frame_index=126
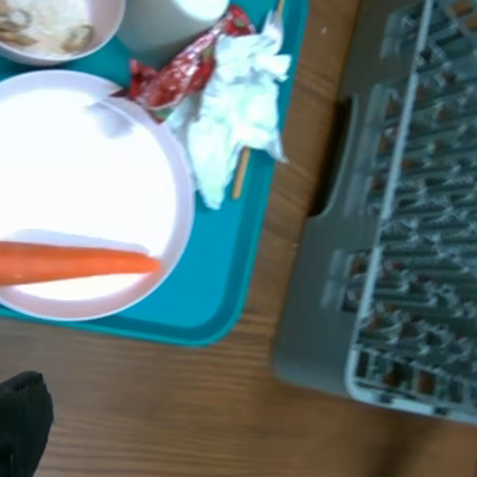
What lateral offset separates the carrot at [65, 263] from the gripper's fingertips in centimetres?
left 14.4 cm
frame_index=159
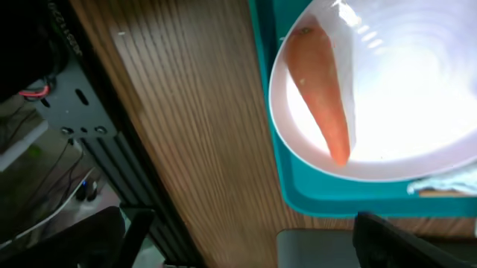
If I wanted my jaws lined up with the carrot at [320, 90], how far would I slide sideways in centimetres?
right 5.5 cm
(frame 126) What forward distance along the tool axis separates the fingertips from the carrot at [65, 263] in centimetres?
21.0 cm
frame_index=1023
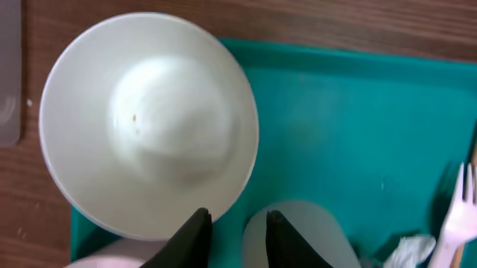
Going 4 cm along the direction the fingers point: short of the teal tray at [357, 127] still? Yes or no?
yes
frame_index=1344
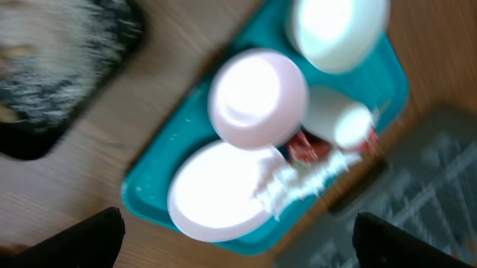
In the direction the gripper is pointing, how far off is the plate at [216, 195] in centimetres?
22.5 cm
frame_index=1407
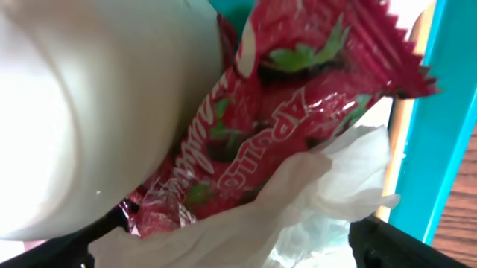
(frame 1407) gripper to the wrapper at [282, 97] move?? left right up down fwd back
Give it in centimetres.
right 1.4 cm, then up 5.0 cm, then forward 0.1 cm
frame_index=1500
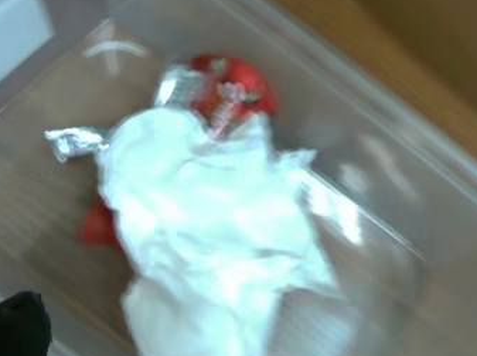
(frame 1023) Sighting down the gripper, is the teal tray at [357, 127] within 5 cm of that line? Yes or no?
no
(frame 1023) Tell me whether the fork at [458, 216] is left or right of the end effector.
right
